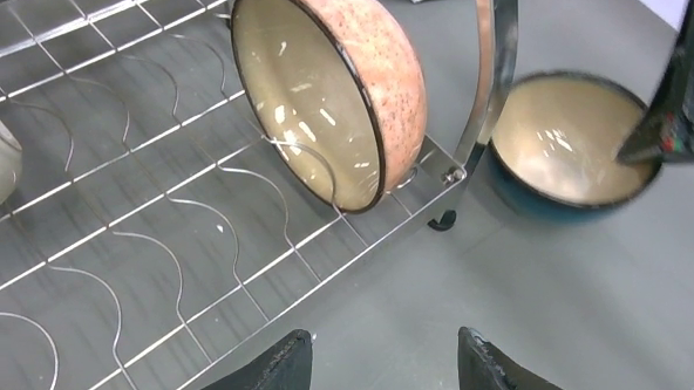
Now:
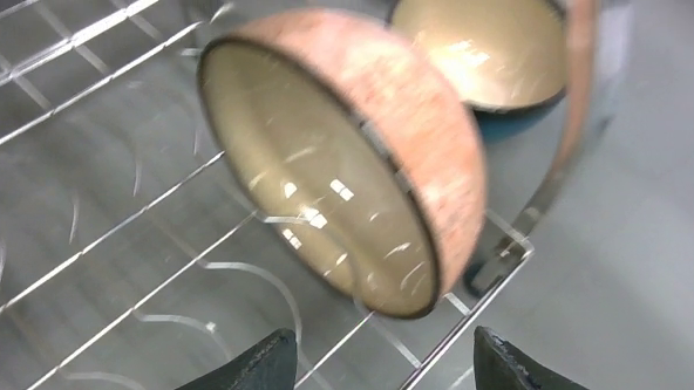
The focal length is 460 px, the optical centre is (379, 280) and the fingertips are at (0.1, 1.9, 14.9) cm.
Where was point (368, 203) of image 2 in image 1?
[346, 128]
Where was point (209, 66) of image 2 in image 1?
[239, 4]
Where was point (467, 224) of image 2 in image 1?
[406, 125]
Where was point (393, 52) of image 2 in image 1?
[360, 1]
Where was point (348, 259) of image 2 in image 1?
[327, 169]
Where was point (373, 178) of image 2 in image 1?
[351, 108]
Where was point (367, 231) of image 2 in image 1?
[343, 148]
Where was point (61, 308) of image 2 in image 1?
[105, 202]
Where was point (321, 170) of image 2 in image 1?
[314, 101]
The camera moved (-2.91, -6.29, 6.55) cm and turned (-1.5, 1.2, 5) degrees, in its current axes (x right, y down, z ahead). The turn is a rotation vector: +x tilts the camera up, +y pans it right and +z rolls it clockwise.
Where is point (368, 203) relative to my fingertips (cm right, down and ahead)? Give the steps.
Match in image 1: (346, 128)
Lens distortion: small
With the camera's turn undone = (346, 128) rotated by (1.5, -1.2, -5) degrees = (322, 118)
Disparity in y = 118 - 203 = -85 px
Pixels from centre = 118 - 280 = -162 px
Depth = (focal length · move down - pixels from centre · move ahead) / disparity = (460 · (-6.29) - (-162) · 6.55) / (-85) = (-2893.4 - (-1061.1)) / (-85) = -1832.3 / (-85) = 21.6 cm
Right of the camera = (x - centre x) · depth / focal length = (368 - 379) · 21.6 / 460 = -0.5 cm
Down from the camera = (y - centre y) · depth / focal length = (203 - 280) · 21.6 / 460 = -3.6 cm
Offset = (right, down, depth) - fingertips = (-0.5, -3.6, 21.6) - (0.1, 1.9, 14.9) = (-0.6, -5.5, 6.7) cm
Is that point where the fingertips would close? no
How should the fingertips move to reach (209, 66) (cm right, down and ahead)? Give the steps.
Match in image 1: (239, 4)
Lens distortion: small
With the camera's turn undone = (239, 4) rotated by (1.5, -1.2, -5) degrees = (201, -1)
Disparity in y = -1 - 66 = -67 px
Pixels from centre = -1 - 280 = -281 px
Depth = (focal length · move down - pixels from centre · move ahead) / disparity = (460 · (-6.29) - (-281) · 6.55) / (-67) = (-2893.4 - (-1840.55)) / (-67) = -1052.85 / (-67) = 15.7 cm
Right of the camera = (x - centre x) · depth / focal length = (209 - 379) · 15.7 / 460 = -5.8 cm
Down from the camera = (y - centre y) · depth / focal length = (66 - 280) · 15.7 / 460 = -7.3 cm
Offset = (right, down, depth) - fingertips = (-5.8, -7.3, 15.7) - (0.1, 1.9, 14.9) = (-5.9, -9.2, 0.8) cm
Is that point where the fingertips would close? no
